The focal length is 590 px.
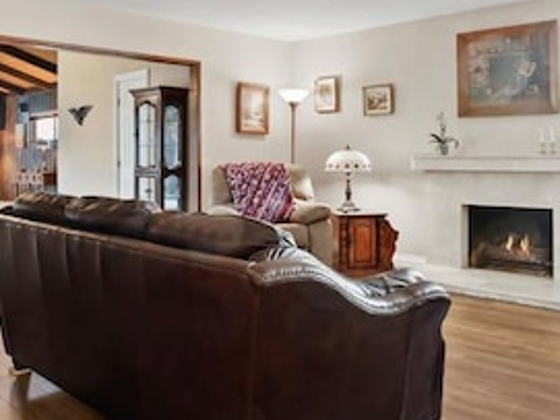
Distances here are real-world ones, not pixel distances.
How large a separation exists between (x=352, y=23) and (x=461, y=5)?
1.18 metres

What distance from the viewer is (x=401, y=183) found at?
590 cm

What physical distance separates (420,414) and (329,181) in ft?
14.4

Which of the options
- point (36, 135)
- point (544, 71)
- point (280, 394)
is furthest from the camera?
point (36, 135)

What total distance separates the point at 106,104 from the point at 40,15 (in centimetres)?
308

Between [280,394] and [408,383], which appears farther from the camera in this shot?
[408,383]

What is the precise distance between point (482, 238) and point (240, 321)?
4.19 meters

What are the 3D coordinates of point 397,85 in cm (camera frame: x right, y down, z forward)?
(119, -125, 578)

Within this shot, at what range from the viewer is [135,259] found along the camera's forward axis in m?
2.03

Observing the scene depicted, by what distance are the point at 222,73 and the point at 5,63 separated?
5382 millimetres

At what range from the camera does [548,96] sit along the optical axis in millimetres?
4693

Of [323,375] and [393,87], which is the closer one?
[323,375]

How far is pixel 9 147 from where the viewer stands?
12.6 metres

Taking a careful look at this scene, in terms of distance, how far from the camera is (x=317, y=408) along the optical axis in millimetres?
1838

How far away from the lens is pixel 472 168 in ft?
16.4

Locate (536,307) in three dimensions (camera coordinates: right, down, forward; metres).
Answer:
(1.85, 0.69, 4.23)

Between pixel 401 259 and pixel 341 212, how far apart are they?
0.85 m

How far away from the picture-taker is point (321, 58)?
648 centimetres

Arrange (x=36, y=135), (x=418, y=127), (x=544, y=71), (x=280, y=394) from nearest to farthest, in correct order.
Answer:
(x=280, y=394)
(x=544, y=71)
(x=418, y=127)
(x=36, y=135)

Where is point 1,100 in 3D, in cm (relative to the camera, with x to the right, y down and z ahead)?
(-585, -236, 1271)

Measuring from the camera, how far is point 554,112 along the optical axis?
4.68 m

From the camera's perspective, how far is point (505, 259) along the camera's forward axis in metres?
5.29

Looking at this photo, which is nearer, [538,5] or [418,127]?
[538,5]
